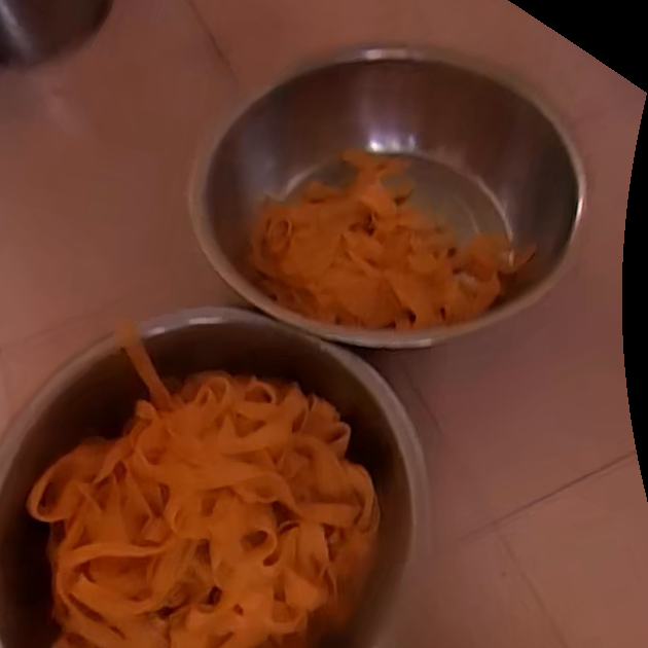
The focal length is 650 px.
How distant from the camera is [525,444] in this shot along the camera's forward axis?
892mm

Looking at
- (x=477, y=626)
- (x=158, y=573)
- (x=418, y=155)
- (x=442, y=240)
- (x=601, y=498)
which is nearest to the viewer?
(x=158, y=573)

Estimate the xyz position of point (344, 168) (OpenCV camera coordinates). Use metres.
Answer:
(0.038, -0.297, 1.230)

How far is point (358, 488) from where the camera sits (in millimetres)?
864

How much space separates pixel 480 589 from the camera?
84.2 cm

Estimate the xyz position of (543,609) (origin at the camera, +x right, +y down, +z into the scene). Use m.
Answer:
(0.287, 0.373, 0.843)

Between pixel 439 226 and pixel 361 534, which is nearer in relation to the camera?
pixel 361 534

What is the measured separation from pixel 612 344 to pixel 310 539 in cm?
46.1

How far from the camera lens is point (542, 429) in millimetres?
884

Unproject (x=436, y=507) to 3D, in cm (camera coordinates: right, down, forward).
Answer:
(15.2, 24.8, 87.1)

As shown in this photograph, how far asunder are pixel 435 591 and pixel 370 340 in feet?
1.09

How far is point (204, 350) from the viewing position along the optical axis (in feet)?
3.09

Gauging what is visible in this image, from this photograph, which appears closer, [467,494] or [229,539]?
[229,539]

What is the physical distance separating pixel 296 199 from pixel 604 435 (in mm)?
685

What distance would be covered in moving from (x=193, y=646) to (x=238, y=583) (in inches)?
3.24

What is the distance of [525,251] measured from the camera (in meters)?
1.09

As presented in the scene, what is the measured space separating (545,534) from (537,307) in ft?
1.03

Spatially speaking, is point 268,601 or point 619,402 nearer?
point 268,601

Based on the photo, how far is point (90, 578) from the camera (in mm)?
733

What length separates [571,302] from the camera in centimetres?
82.8

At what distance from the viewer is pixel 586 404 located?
865 mm

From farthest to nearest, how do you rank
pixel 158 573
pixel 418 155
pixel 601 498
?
pixel 418 155 > pixel 601 498 > pixel 158 573

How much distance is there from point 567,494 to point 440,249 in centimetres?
43.8
